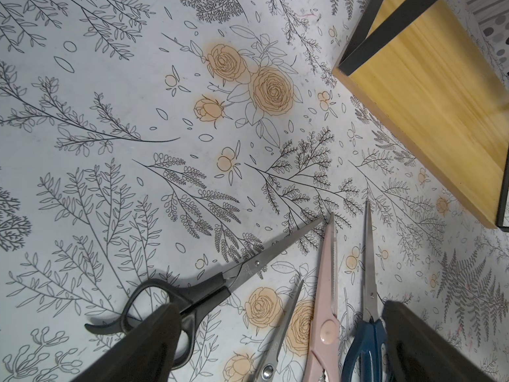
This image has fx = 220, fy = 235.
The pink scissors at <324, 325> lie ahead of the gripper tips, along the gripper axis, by 48 millimetres.
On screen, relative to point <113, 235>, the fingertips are lower.
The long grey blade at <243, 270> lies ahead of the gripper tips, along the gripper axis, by 53 millimetres.
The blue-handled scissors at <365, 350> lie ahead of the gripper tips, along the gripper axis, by 45 millimetres.
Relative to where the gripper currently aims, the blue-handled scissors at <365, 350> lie 75 millimetres to the right and 110 millimetres down.
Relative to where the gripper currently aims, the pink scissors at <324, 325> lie 38 millimetres to the right and 83 millimetres down.
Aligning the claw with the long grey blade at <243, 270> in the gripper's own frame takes 23 millimetres to the left and 33 millimetres down.
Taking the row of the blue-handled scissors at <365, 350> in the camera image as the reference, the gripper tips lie above it.
